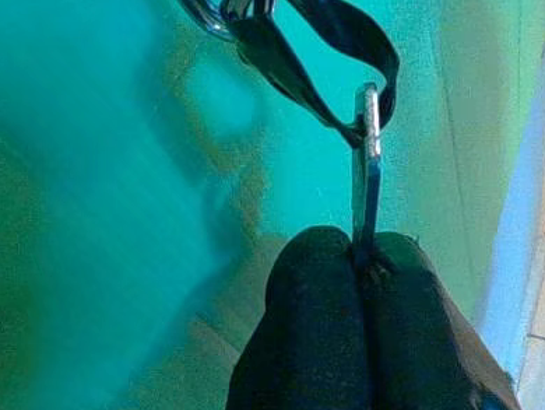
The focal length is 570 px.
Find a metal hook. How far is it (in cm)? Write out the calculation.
Location: (366, 154)
Endpoints: (366, 83), (366, 263)
Size in pixels = 263 - 83 = 180 px
Real size ≈ 2.9 cm
Distance = focal length × real size / size in pixels = 570 × 2.9 / 180 = 9.2 cm
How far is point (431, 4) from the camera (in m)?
0.182
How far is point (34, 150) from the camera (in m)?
0.069
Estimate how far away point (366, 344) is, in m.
0.069
